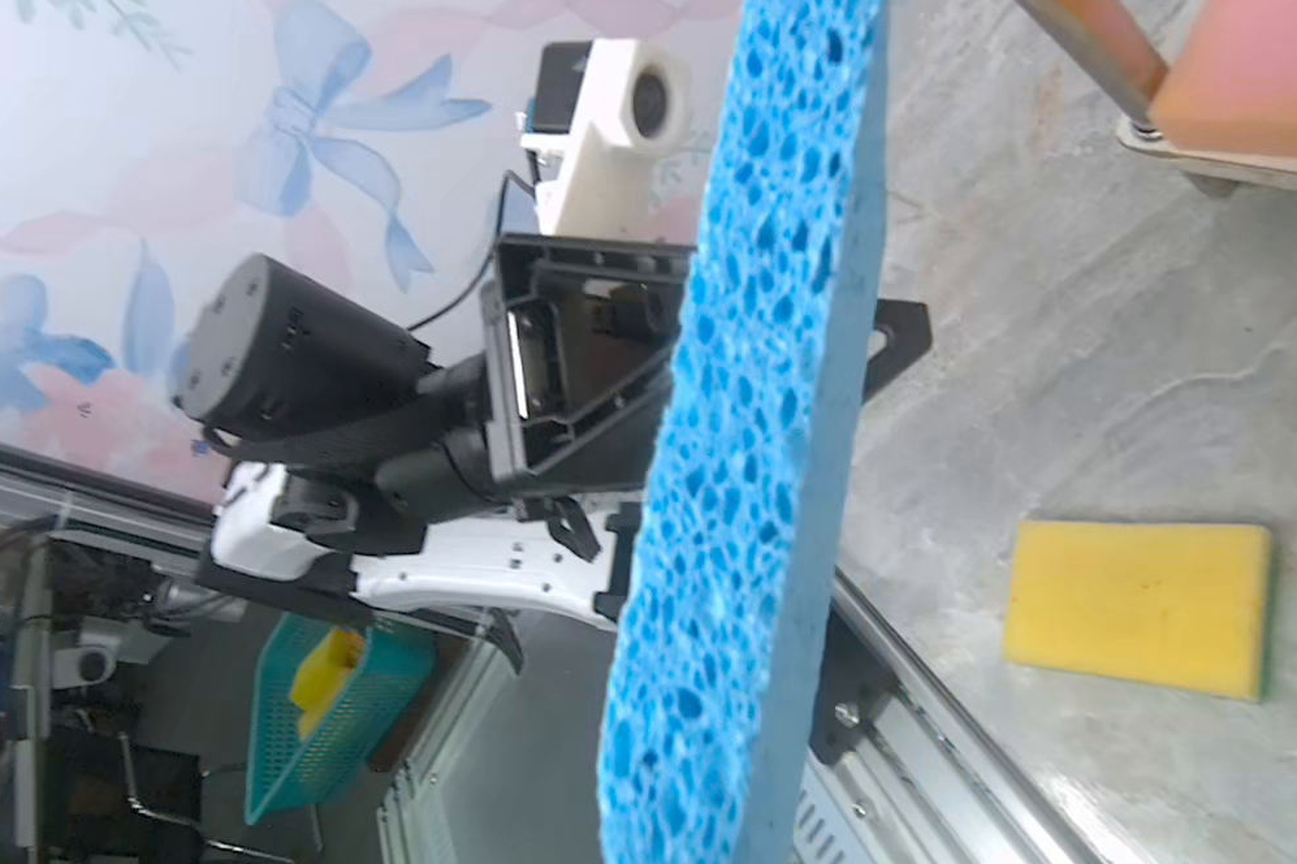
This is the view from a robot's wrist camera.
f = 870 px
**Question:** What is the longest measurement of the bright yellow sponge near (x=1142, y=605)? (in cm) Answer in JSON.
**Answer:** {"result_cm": 12}

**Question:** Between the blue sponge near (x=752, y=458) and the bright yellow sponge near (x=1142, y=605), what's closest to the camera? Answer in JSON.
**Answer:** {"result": "blue sponge"}

